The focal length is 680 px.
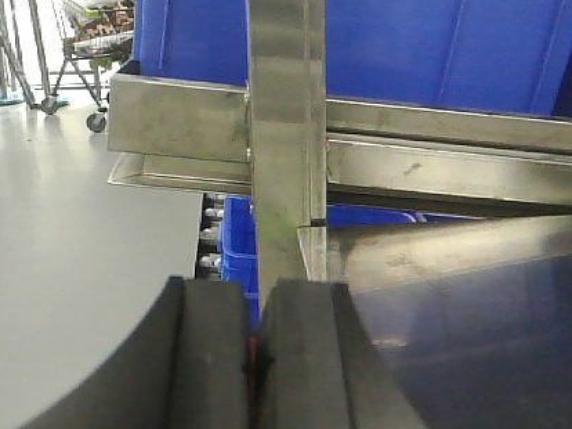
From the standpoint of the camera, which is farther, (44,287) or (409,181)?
(44,287)

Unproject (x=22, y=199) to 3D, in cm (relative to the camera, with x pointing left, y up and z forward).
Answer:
(99.9, 5.4, 254.2)

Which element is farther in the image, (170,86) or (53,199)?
(53,199)

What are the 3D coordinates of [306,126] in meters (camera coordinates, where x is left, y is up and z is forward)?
(-0.016, 0.071, 0.553)

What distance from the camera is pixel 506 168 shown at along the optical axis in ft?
1.957

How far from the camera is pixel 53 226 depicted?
2.277 meters

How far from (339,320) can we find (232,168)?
51.4 centimetres

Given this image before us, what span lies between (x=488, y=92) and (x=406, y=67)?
8.9 cm

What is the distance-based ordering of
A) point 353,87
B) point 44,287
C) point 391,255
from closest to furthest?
1. point 391,255
2. point 353,87
3. point 44,287

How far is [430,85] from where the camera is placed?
0.694 m

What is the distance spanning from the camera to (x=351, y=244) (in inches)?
21.16

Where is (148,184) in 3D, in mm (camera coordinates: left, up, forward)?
(130, 28, 637)

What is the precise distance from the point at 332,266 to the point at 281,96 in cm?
14.3

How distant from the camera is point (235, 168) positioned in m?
0.610

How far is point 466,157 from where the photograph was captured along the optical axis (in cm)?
58.8

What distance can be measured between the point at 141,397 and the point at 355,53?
62.0cm

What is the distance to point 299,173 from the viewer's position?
22.34 inches

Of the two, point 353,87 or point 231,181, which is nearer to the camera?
point 231,181

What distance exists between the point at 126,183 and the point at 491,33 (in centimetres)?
38.2

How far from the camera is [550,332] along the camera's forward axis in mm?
413

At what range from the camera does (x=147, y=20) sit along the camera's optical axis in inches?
25.51

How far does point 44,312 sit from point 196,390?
176.0cm

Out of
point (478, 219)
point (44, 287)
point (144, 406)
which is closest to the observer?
point (144, 406)
